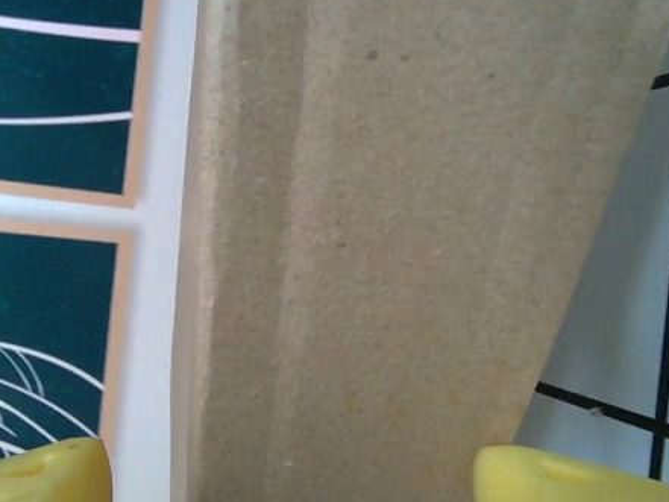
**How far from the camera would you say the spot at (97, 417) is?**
523 mm

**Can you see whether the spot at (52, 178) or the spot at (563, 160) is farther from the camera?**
The spot at (52, 178)

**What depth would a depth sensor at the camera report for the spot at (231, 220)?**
69 mm

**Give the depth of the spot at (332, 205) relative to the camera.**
72 mm

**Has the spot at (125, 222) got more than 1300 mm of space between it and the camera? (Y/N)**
N

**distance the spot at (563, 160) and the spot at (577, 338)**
142 mm

